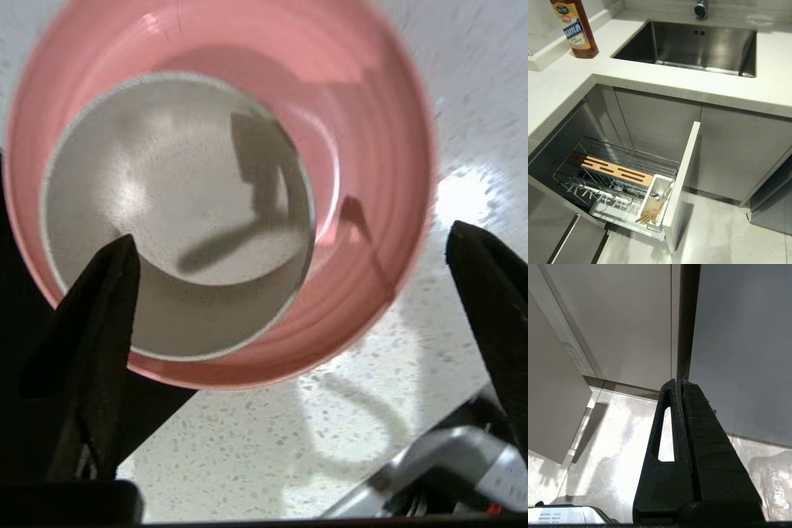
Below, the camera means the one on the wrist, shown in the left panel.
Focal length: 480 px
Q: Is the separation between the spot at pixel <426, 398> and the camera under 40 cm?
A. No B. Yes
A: B.
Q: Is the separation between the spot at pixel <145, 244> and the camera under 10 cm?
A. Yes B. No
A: B.
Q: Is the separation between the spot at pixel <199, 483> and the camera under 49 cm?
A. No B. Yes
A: B.
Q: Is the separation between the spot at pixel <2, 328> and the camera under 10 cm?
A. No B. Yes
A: A.
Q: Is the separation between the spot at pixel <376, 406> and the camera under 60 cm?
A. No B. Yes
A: B.
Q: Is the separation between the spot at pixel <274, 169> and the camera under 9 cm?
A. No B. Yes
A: A.
